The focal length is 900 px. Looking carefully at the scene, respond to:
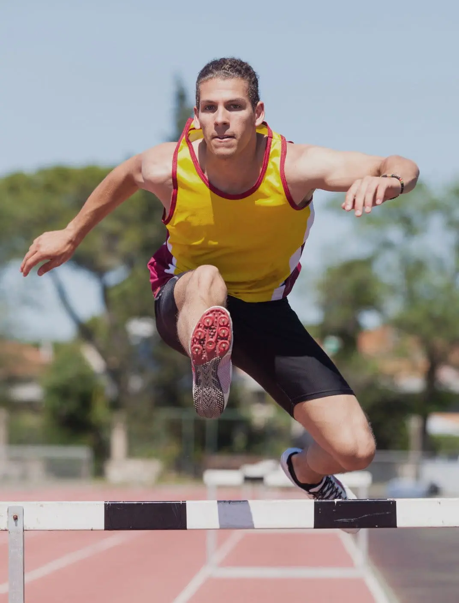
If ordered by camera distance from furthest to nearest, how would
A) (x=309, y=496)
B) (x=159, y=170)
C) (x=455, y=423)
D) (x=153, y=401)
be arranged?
(x=455, y=423) → (x=153, y=401) → (x=309, y=496) → (x=159, y=170)

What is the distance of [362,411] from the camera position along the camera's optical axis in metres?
4.15

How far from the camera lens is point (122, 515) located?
3.15 metres

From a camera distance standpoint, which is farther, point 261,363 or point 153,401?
point 153,401

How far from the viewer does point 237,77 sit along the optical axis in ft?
12.7

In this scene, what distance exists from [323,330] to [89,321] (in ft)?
34.9

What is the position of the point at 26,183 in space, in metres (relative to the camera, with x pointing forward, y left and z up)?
(43.16, 9.79, 5.70)

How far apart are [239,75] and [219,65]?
0.10 meters

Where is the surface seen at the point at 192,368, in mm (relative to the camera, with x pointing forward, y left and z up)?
(3545, 148, -266)

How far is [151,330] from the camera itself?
117ft

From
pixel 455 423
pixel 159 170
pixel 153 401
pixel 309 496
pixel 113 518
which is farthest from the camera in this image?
pixel 455 423

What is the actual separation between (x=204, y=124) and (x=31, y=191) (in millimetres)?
39581

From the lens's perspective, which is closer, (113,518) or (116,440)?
(113,518)

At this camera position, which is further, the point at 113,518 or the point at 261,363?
the point at 261,363

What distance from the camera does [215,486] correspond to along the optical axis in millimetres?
9234

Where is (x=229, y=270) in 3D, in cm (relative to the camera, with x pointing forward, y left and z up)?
(412, 0, 14)

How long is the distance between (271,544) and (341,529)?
8520 mm

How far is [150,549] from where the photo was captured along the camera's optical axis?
10328mm

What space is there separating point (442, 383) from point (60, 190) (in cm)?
1919

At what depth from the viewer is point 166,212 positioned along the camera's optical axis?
407 cm

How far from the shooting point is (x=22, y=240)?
38031 millimetres

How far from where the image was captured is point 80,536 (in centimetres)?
1166

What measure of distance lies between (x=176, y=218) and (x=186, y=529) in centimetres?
142
